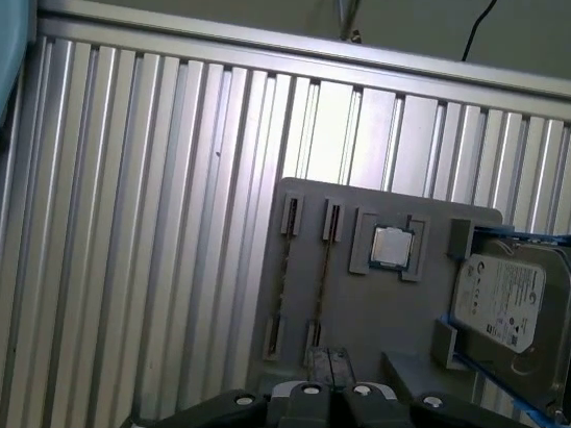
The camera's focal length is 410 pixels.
- I'd like to know the width of the square chip near x=390, y=246.
- It measures about 3.4 centimetres.
- What's the camera's distance to the ram near x=323, y=279?
- About 36.7 centimetres.
- Estimate the distance that separates the ram near x=323, y=279 and the grey fixture near x=401, y=322.
- About 8.3 centimetres, straight-line.
- depth from camera for the grey fixture near x=401, y=322
- 37.5 centimetres or so.
